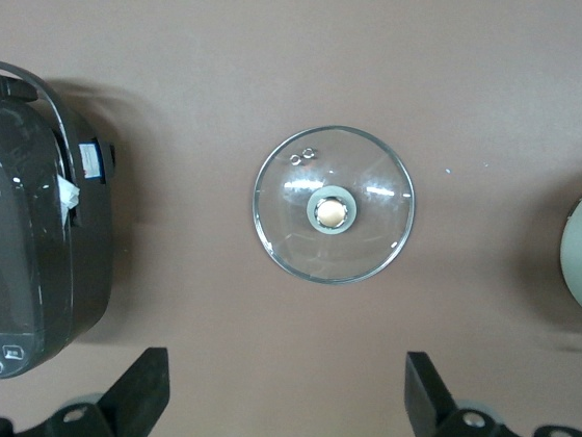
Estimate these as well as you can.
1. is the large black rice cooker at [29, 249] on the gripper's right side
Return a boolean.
false
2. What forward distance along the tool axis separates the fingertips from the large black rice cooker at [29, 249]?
28.3 centimeters
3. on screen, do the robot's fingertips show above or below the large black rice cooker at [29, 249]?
below
